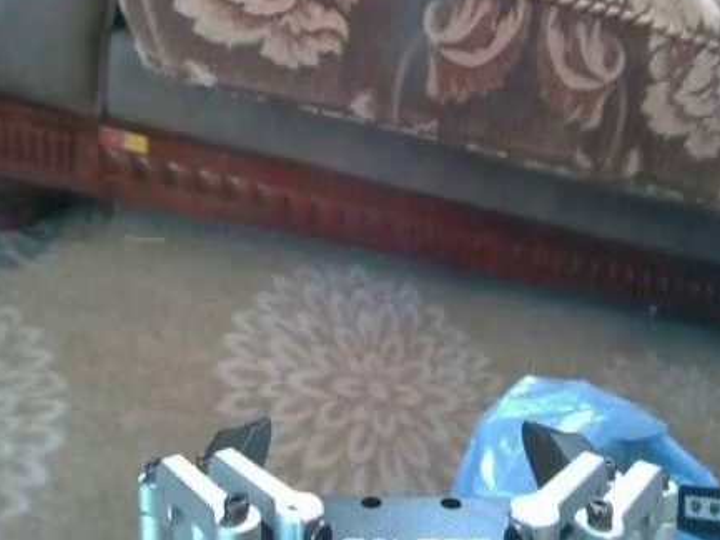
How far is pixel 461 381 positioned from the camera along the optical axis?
841 mm

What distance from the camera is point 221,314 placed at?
778 millimetres

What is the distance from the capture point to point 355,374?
77.9 cm

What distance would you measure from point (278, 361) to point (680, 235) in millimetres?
723

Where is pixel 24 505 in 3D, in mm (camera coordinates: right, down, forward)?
(-324, 171, 530)

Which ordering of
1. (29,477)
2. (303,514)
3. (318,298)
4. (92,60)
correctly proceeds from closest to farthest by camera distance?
(303,514), (29,477), (92,60), (318,298)

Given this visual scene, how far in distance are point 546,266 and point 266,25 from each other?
0.559 m

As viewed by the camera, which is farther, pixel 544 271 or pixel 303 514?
pixel 544 271

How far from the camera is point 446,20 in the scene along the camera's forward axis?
63.5cm

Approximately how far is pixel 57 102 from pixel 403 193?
1.545 feet

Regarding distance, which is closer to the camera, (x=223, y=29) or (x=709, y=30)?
(x=223, y=29)

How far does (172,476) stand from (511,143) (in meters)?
0.631

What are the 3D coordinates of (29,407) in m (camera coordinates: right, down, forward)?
(-0.361, 0.113, 0.600)

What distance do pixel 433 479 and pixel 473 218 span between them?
0.318 metres

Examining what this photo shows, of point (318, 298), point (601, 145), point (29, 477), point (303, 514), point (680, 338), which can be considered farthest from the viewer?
point (680, 338)

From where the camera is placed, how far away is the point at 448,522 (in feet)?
0.429

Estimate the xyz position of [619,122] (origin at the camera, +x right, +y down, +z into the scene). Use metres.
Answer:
(0.355, -0.152, 0.725)

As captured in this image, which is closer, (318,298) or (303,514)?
(303,514)

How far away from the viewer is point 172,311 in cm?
75.7

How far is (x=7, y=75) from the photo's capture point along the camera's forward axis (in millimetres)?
653

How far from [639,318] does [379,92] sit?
761 mm

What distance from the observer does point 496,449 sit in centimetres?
38.1

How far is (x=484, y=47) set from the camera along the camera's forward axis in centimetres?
65.5
